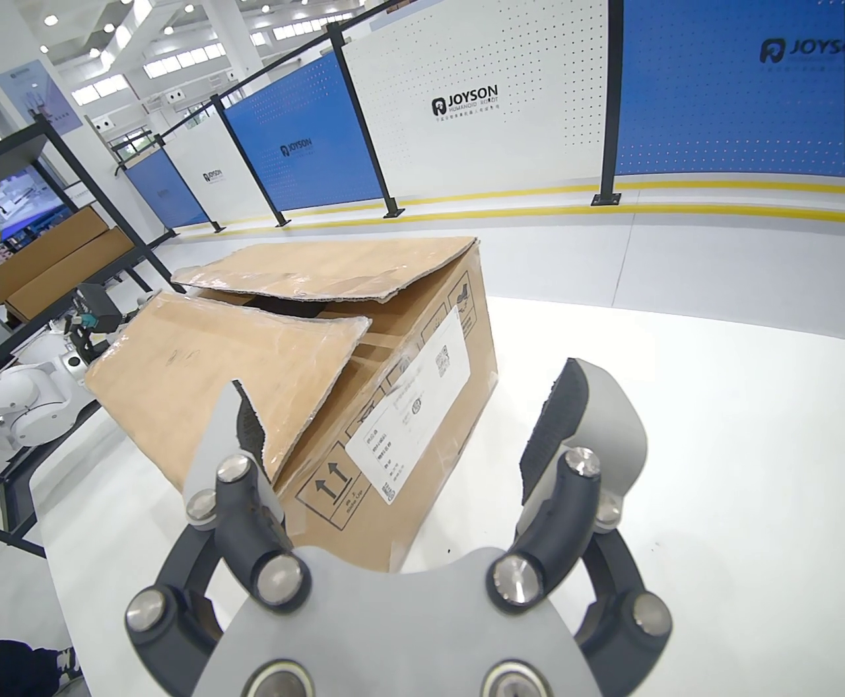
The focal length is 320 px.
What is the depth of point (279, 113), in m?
2.307
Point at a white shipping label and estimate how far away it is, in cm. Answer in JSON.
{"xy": [394, 436], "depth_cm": 19.9}
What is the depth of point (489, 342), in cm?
29.4
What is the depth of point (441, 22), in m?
1.535
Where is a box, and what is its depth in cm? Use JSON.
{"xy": [397, 334], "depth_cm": 19.1}
